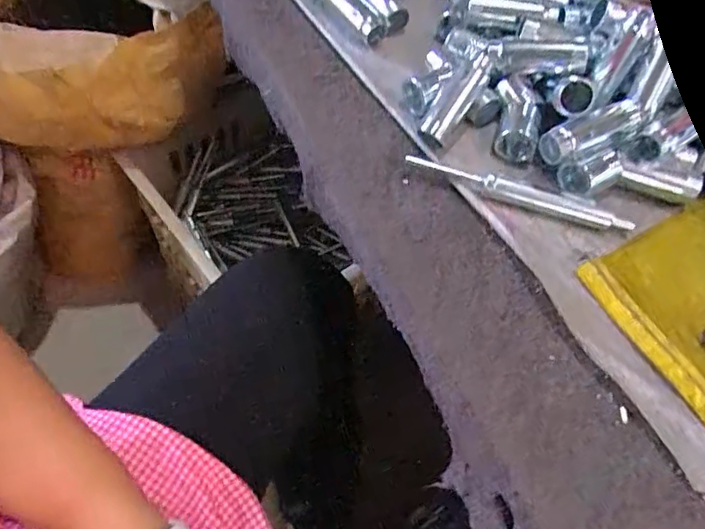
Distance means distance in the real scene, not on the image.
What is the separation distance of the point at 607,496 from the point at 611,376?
6.6 cm

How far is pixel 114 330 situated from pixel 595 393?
2.803 ft

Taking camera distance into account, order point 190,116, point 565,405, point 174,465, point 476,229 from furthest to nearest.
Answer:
point 190,116 > point 174,465 > point 476,229 > point 565,405

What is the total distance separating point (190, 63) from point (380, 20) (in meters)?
0.29

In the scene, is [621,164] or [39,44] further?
[39,44]

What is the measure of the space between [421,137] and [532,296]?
0.14 metres

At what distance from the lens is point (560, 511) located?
281mm

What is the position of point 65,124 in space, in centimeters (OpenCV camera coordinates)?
(-33.1, -16.1, 64.3)

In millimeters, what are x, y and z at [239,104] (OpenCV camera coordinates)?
(-148, -210, 730)

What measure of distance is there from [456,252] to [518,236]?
0.04 meters

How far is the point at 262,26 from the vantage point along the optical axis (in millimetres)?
490

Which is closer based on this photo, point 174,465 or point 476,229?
point 476,229

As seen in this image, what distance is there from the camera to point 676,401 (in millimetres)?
313

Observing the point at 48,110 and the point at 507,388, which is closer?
the point at 507,388

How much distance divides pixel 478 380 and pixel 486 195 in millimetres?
130

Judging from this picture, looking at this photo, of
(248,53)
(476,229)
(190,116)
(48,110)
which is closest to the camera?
(476,229)

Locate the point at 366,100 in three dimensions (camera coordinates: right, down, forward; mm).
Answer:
(11, -128, 432)

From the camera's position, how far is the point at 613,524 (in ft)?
0.91

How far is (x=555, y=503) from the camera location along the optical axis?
0.928 feet

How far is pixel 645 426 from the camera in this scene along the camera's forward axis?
1.012 feet

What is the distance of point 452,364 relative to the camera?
32.7cm

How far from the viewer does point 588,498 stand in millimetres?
285

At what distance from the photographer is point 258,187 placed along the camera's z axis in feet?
2.90
